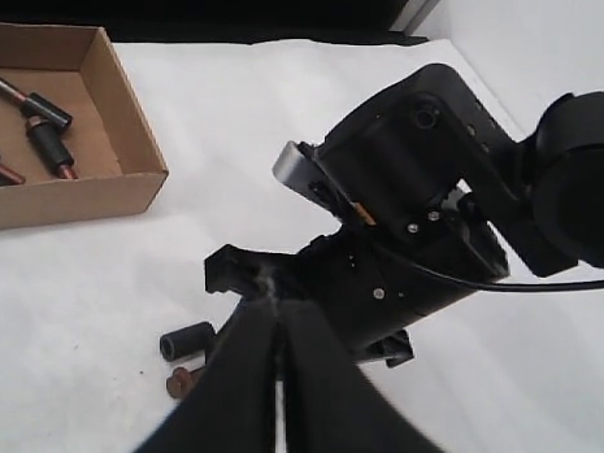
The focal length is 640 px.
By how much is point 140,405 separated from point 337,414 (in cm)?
34.1

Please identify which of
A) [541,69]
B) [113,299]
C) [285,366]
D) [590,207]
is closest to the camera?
[285,366]

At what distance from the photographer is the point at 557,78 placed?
33.12 inches

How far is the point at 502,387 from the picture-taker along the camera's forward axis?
574 mm

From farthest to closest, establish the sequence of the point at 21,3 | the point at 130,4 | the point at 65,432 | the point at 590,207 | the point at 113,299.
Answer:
the point at 130,4, the point at 21,3, the point at 113,299, the point at 65,432, the point at 590,207

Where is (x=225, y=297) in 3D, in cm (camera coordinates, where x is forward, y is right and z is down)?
(47.4, -5.6, 5.2)

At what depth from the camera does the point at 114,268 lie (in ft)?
1.440

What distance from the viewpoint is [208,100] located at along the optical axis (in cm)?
59.4

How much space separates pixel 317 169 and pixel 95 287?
0.634 ft

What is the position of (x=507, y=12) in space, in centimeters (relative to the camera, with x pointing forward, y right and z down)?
(87.4, 27.9, -29.3)

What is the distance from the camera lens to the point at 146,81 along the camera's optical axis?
1.849 feet

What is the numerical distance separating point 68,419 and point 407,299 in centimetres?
20.5

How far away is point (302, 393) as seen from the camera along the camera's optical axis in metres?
0.089

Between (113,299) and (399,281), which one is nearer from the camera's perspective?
(399,281)

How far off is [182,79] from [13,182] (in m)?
0.217

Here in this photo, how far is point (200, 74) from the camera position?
610 mm

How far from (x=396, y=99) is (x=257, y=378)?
20.5 centimetres

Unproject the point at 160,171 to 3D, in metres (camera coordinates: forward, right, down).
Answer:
(0.445, -0.100, -0.038)

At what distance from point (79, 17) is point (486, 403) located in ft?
1.638

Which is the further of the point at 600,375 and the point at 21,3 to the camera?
the point at 600,375

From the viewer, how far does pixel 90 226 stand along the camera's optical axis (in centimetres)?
44.7

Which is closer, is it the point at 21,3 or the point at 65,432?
the point at 65,432

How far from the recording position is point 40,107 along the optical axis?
457 millimetres
